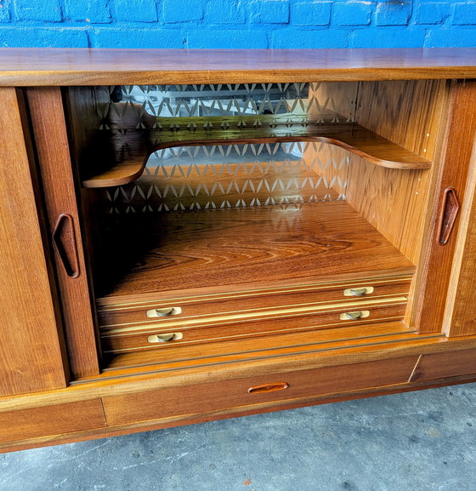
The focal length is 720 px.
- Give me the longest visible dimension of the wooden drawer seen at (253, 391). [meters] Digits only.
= 0.66
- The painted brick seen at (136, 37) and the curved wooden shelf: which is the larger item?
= curved wooden shelf
